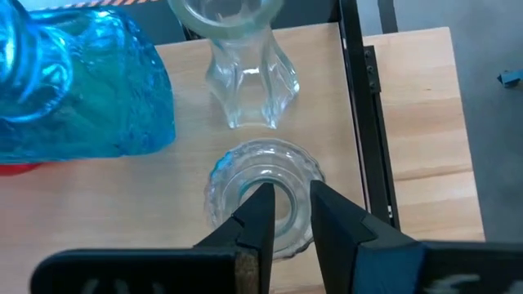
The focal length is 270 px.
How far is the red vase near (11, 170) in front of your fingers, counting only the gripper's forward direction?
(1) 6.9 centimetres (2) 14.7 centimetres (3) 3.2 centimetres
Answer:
(1)
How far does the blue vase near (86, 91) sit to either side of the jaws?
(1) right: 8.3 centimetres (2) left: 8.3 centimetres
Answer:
(2)
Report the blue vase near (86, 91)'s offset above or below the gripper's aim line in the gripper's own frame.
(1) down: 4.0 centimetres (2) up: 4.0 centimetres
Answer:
(2)
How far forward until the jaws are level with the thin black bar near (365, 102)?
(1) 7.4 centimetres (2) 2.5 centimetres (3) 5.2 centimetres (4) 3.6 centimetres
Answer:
(1)
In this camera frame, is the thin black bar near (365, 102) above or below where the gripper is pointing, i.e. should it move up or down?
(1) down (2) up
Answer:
(2)
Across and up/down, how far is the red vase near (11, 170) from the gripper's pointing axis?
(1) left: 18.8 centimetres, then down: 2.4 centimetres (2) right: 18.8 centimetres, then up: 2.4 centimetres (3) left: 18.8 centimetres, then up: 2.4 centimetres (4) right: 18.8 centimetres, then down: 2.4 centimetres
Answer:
(1)
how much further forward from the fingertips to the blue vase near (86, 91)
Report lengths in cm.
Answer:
1.0 centimetres
